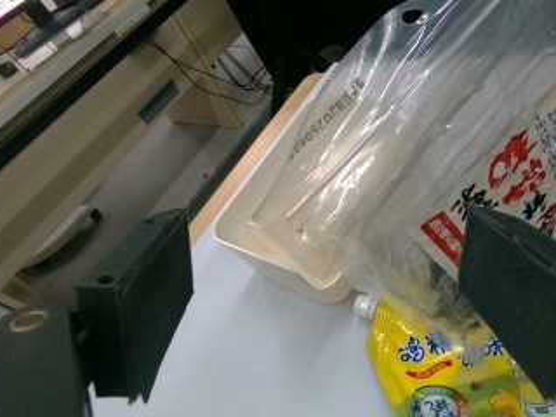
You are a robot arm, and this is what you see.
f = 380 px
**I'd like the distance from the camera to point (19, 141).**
About 91.8 centimetres.

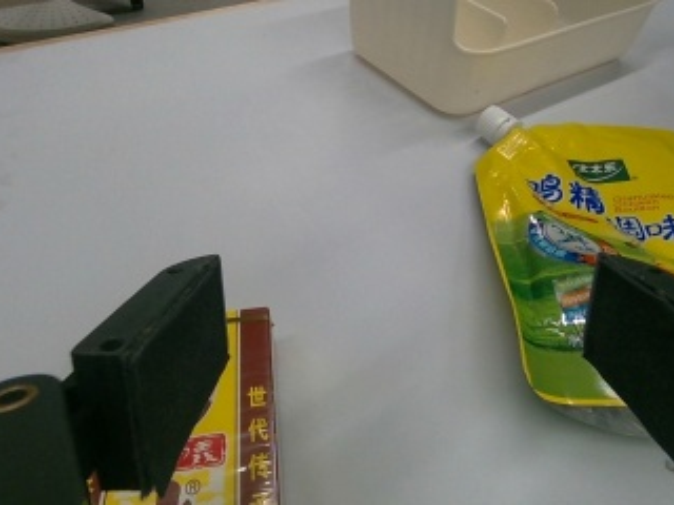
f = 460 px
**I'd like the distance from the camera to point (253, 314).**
About 16.8 centimetres.

